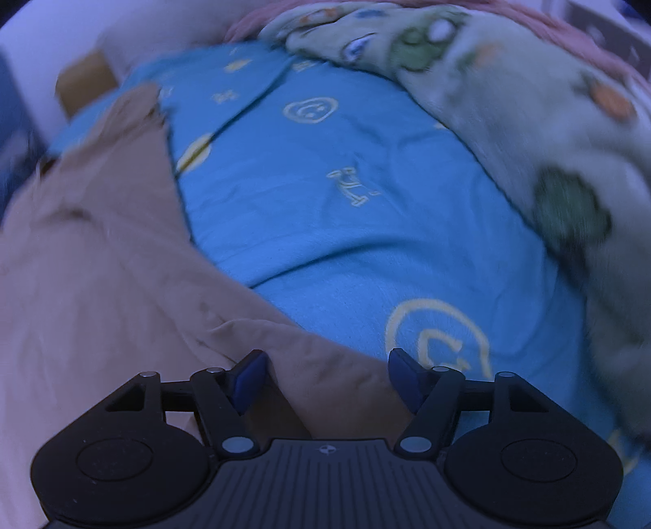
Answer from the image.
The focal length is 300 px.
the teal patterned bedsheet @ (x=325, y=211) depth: 22.7 cm
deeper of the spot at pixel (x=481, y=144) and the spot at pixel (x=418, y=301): The spot at pixel (x=481, y=144)
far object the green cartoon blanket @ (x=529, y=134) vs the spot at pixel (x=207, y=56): The spot at pixel (x=207, y=56)
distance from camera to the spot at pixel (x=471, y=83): 23.3 cm
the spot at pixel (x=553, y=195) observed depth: 17.4 cm
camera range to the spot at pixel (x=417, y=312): 17.1 cm
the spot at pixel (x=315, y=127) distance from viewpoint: 34.1 cm
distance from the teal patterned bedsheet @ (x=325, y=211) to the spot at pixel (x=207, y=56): 77.1 cm
